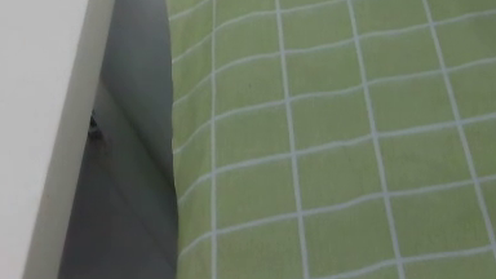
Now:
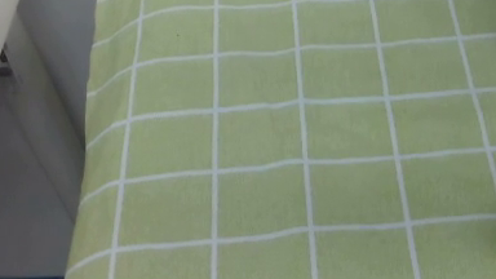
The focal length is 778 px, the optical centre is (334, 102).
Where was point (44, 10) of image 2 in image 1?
[124, 72]
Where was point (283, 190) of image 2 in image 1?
[367, 225]
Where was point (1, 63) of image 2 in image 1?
[92, 128]
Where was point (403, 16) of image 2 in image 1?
[465, 38]
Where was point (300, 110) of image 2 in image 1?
[374, 144]
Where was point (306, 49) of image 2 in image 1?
[374, 83]
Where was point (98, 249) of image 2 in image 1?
out of view
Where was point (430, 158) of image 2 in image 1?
out of view
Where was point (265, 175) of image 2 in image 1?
[348, 212]
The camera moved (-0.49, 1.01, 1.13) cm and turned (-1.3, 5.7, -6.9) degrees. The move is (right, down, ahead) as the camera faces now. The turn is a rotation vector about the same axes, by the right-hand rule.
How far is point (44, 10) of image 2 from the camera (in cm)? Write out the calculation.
Match in image 1: (124, 72)
Lens distortion: small
Without the rotation = (124, 72) rotated by (1.3, -5.7, 6.9) degrees = (45, 22)
Shift in y = 22 - 10 = 12 px
Pixels from centre = 22 - 102 = -80 px
Depth = (focal length * move down - pixels from centre * move ahead) / shift = (778 * 1.01 - (-80) * 1.13) / 12 = (785.78 - (-90.4)) / 12 = 876.18 / 12 = 73.0 cm
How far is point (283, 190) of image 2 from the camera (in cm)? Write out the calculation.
Match in image 1: (367, 225)
Lens distortion: small
Without the rotation = (367, 225) rotated by (1.3, -5.7, 6.9) degrees = (276, 206)
Shift in y = 206 - 190 = 16 px
Pixels from centre = 206 - 102 = 104 px
Depth = (focal length * move down - pixels from centre * move ahead) / shift = (778 * 1.01 - 104 * 1.13) / 16 = (785.78 - 117.52) / 16 = 668.26 / 16 = 41.8 cm
